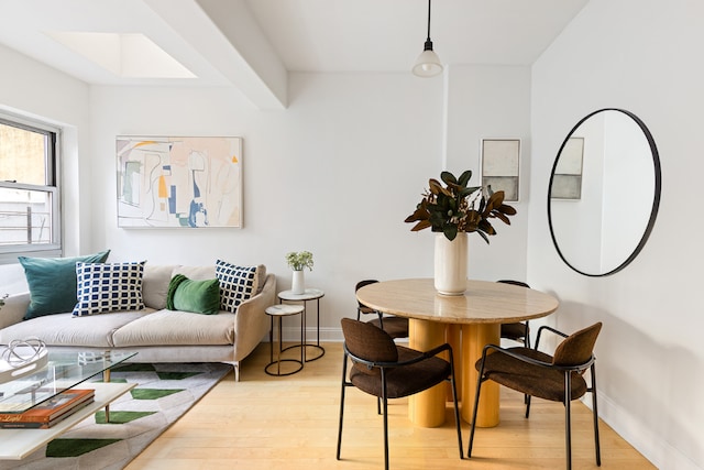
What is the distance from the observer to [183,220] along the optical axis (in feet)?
11.1

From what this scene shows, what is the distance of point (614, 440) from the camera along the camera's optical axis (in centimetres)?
192

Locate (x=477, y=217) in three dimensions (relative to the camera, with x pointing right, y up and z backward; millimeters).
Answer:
(731, 102, -1939)

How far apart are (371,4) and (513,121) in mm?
1701

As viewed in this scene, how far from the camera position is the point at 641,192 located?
1811 mm

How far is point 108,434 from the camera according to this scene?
1.97 metres

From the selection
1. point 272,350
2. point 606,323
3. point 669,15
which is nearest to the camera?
point 669,15

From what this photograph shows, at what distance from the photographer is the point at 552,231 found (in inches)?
104

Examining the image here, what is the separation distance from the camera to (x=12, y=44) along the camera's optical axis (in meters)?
2.70

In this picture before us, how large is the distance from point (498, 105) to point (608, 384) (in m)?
2.42

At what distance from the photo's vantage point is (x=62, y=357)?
2.02m

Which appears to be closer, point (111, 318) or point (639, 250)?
point (639, 250)

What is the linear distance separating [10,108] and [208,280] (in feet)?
7.13

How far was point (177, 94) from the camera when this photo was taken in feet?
11.2

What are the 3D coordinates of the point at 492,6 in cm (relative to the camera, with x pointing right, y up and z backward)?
(97, 159, -232)

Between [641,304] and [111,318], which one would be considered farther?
[111,318]

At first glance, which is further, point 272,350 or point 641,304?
point 272,350

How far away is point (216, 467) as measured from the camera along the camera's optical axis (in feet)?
5.67

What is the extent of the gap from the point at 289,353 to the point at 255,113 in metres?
2.40

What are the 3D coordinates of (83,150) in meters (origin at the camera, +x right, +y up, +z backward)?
(-2.73, 0.86, -3.39)

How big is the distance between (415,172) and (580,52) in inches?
60.9

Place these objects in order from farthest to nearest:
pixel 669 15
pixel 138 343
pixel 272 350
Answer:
pixel 272 350
pixel 138 343
pixel 669 15

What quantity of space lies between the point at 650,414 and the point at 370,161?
2.72 metres
